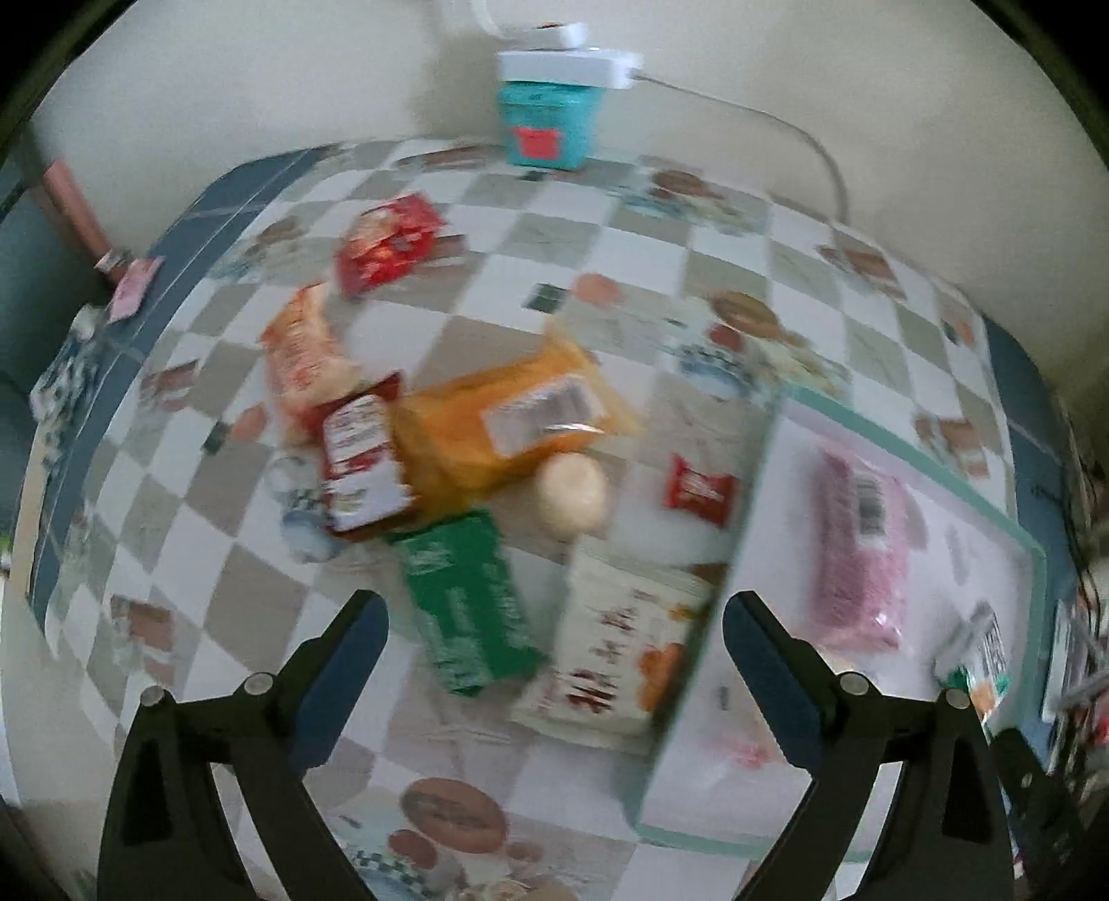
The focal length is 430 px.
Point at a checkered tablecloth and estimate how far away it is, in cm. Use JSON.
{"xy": [624, 229], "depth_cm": 28.4}
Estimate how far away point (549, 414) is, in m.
0.180
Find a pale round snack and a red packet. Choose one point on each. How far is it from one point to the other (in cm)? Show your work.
Pale round snack: pixel (572, 493), depth ≈ 17.3 cm
Red packet: pixel (389, 243), depth ≈ 25.1 cm
Difference in the image plane ≈ 21.0 cm
Depth difference = 25.1 - 17.3 = 7.8 cm
Straight-line distance = sqrt(difference in the image plane^2 + depth difference^2) = sqrt(21.0^2 + 7.8^2) = 22.4 cm
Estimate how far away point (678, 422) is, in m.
0.223
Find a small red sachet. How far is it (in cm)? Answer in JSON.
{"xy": [701, 486], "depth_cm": 19.2}
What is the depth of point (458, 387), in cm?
18.0
